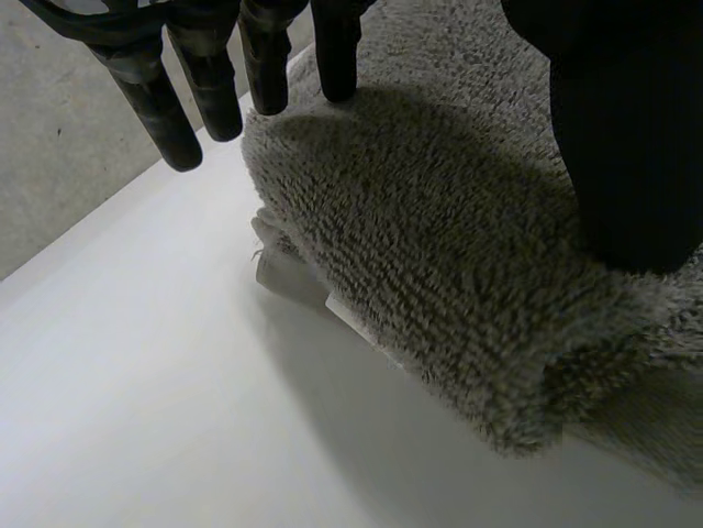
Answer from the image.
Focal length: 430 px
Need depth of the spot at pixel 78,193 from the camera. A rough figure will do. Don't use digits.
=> Five hundred eighty-nine millimetres.
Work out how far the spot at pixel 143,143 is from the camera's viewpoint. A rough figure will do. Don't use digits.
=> Six hundred seven millimetres.
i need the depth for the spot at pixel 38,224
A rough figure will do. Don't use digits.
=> Five hundred seventy-nine millimetres.
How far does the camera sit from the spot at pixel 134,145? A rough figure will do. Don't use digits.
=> Six hundred three millimetres.
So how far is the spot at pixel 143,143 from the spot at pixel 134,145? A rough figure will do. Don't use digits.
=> Twelve millimetres.
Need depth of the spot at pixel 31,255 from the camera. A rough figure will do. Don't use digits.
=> Five hundred eighty-six millimetres.
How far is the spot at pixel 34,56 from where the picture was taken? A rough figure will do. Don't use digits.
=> Five hundred eighteen millimetres.
